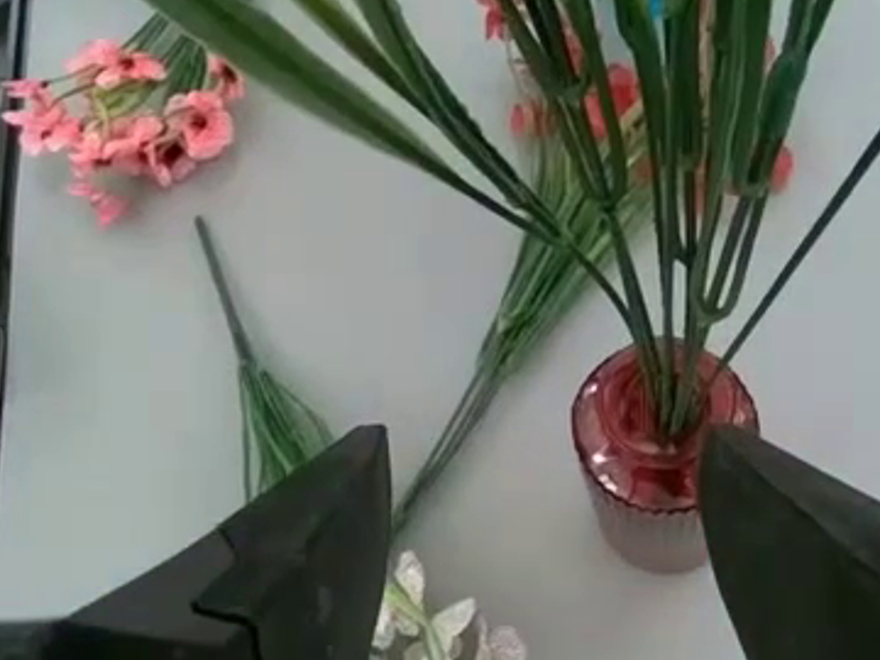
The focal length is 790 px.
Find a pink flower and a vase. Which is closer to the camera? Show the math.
Pink flower: at (199, 116), depth ~ 42.6 cm
Vase: at (639, 468), depth ~ 21.0 cm
Comparison: 21.0 < 42.6
Closer: vase
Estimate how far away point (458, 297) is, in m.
0.374
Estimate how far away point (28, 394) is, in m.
0.399
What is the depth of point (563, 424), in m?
0.335
